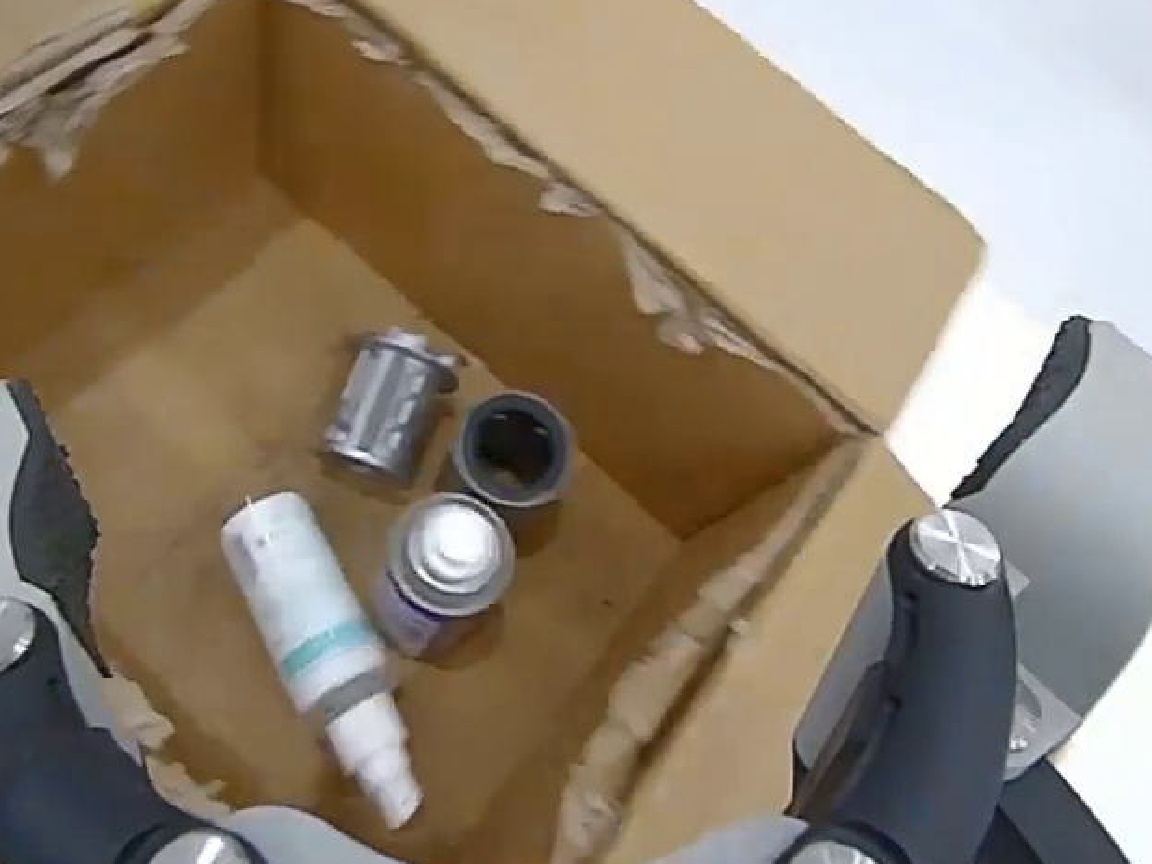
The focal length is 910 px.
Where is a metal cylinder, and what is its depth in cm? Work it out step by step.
Pixel: (385, 404)
Edges: (365, 473), (419, 336)
Size in the image = √((419 − 365)² + (473 − 336)²) = 147 px
Physical size ≈ 6.2 cm
Distance = focal length × physical size ÷ size in the image = 910 × 6.2 ÷ 147 = 38.4 cm
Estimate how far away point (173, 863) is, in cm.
6.2
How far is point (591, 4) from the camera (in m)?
0.375
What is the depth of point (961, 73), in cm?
176.7
